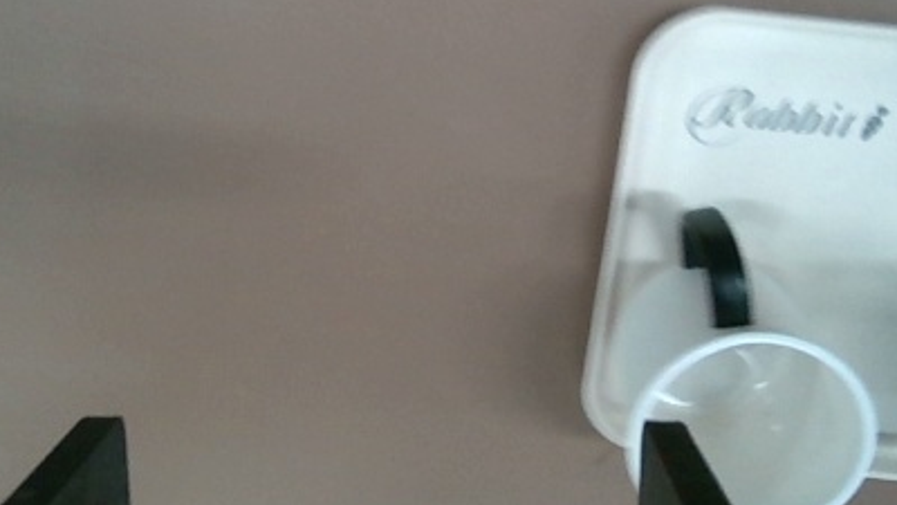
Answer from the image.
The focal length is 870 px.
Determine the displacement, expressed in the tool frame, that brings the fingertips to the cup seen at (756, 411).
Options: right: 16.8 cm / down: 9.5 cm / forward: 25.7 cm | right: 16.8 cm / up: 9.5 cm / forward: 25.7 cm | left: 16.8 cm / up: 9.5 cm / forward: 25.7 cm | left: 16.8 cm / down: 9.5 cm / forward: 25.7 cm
right: 16.8 cm / down: 9.5 cm / forward: 25.7 cm
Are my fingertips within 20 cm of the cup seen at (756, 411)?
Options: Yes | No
No
